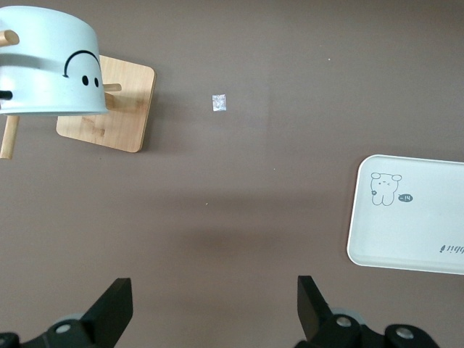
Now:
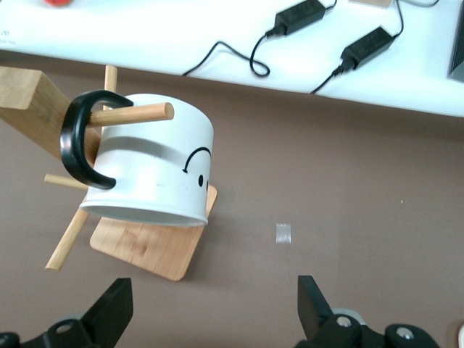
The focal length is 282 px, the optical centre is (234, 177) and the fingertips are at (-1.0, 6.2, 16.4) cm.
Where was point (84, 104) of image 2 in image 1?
out of view
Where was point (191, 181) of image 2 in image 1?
[74, 83]
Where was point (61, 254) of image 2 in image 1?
[7, 148]
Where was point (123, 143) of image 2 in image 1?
[5, 60]
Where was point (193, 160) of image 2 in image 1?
[71, 65]
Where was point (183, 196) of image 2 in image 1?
[70, 96]
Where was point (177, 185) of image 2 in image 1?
[62, 89]
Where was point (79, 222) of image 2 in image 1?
[12, 124]
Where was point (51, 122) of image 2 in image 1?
out of view
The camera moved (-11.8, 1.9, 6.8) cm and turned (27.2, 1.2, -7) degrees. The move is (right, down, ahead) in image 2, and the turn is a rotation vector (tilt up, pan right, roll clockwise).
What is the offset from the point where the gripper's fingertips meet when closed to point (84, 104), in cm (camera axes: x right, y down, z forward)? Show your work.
In image 1: out of view, so can't triangulate
Depth: about 16.7 cm
Right of the camera = (x - centre x) * depth / focal length = (84 - 234) * 16.7 / 282 = -8.9 cm
Down from the camera = (y - centre y) * depth / focal length = (104 - 177) * 16.7 / 282 = -4.3 cm
From the fingertips = (right, down, depth) - fingertips = (-8.9, -4.3, 16.7) - (-1.0, 6.2, 16.4) = (-7.9, -10.5, 0.3) cm
Would the fingertips close on that exact spot? no
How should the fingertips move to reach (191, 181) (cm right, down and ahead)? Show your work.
In image 1: (74, 83)
Lens distortion: small
Without the rotation = (74, 83) rotated by (-27.2, -1.2, 7) degrees = (79, 202)
Disparity in x = 79 - 191 = -112 px
Pixels from centre = 79 - 234 = -155 px
Depth = (focal length * move right - pixels from centre * move ahead) / disparity = (282 * (-11.8) - (-155) * 6.8) / (-112) = (-3327.6 - (-1054)) / (-112) = -2273.6 / (-112) = 20.3 cm
Right of the camera = (x - centre x) * depth / focal length = (191 - 234) * 20.3 / 282 = -3.1 cm
Down from the camera = (y - centre y) * depth / focal length = (181 - 177) * 20.3 / 282 = 0.3 cm
From the fingertips = (right, down, depth) - fingertips = (-3.1, 0.3, 20.3) - (-1.0, 6.2, 16.4) = (-2.1, -5.9, 3.9) cm
Would the fingertips close on that exact spot? no
